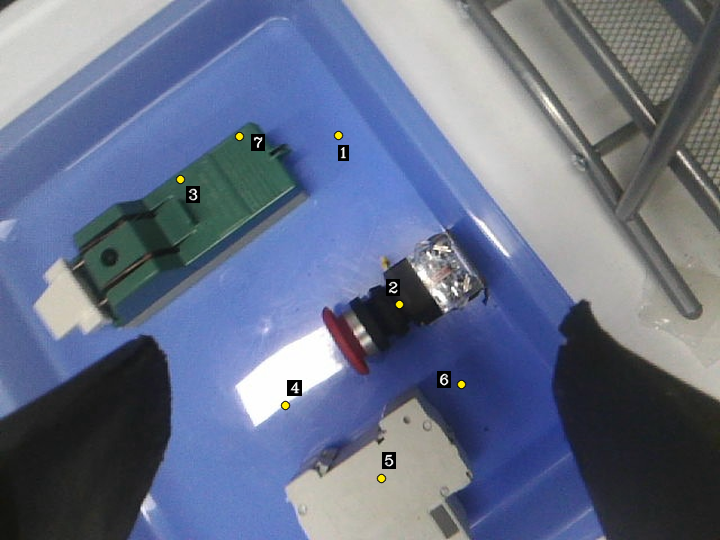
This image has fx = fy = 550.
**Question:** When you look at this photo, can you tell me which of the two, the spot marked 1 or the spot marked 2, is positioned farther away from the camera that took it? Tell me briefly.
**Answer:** the spot marked 1

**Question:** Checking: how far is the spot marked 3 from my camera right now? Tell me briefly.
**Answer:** It's roughly 0.280 m from the lens.

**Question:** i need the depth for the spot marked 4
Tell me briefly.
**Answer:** About 0.292 m.

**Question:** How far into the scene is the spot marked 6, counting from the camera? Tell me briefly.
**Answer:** Close to 0.282 m.

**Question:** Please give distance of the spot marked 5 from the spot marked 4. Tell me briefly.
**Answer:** Estimated: 0.069 m.

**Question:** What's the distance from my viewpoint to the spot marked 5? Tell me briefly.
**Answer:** I'd say 0.247 m.

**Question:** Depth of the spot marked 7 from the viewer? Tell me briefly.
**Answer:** Its depth is about 0.282 m.

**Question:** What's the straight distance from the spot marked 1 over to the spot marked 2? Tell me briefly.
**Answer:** Close to 0.103 m.

